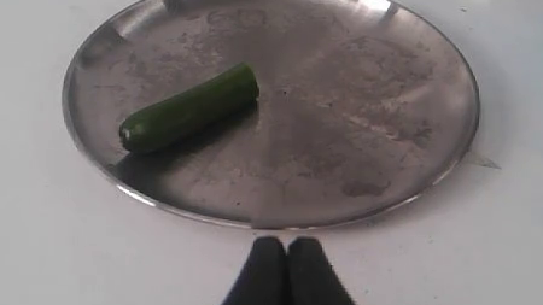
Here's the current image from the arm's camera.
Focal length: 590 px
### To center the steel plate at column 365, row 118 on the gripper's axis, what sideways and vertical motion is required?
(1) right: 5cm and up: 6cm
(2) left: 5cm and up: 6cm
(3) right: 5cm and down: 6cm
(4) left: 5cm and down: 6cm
(3) right: 5cm and down: 6cm

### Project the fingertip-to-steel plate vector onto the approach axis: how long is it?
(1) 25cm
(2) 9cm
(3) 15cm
(1) 25cm

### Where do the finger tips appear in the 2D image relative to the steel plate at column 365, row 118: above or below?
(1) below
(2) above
(1) below

